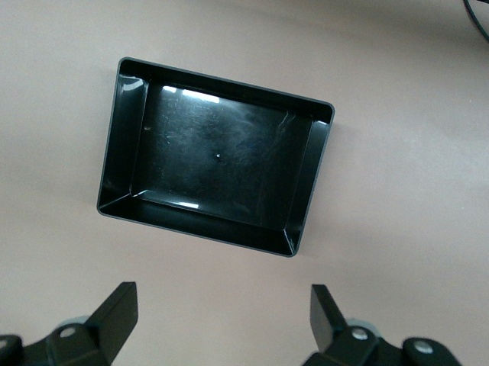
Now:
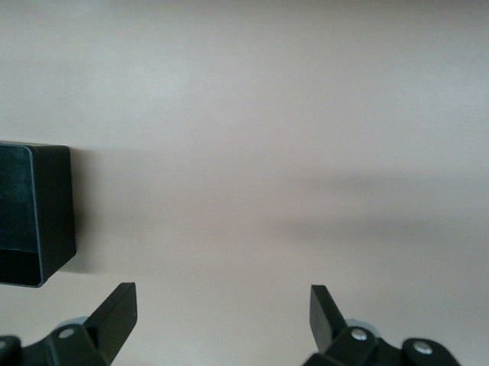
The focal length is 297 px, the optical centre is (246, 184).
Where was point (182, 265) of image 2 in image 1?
[86, 226]
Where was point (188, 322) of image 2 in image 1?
[78, 285]
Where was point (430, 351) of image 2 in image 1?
on the gripper
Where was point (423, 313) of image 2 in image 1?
[304, 322]
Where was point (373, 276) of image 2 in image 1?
[266, 277]
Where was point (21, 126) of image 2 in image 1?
out of view
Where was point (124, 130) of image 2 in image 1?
[61, 77]
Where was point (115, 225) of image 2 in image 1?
[28, 169]
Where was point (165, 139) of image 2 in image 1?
[100, 98]
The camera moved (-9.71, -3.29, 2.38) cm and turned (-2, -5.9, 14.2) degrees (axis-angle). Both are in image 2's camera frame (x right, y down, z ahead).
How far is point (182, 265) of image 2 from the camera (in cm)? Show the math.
Match in image 1: (86, 226)
Lens distortion: small
With the camera's turn undone = (86, 226) rotated by (2, 5.9, -14.2) degrees = (137, 246)
Disparity in x = 137 - 182 = -45 px
Pixels from centre = 137 - 246 = -109 px
Depth = (focal length · move right - pixels from centre · move ahead) / disparity = (297 · (-9.71) - (-109) · 2.38) / (-45) = (-2883.87 - (-259.42)) / (-45) = -2624.45 / (-45) = 58.3 cm
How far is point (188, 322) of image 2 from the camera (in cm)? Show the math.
Match in image 1: (78, 285)
Lens distortion: small
With the camera's turn undone = (78, 285) rotated by (2, 5.9, -14.2) degrees = (144, 301)
Disparity in x = 144 - 188 = -44 px
Pixels from centre = 144 - 246 = -102 px
Depth = (focal length · move right - pixels from centre · move ahead) / disparity = (297 · (-9.71) - (-102) · 2.38) / (-44) = (-2883.87 - (-242.76)) / (-44) = -2641.11 / (-44) = 60.0 cm
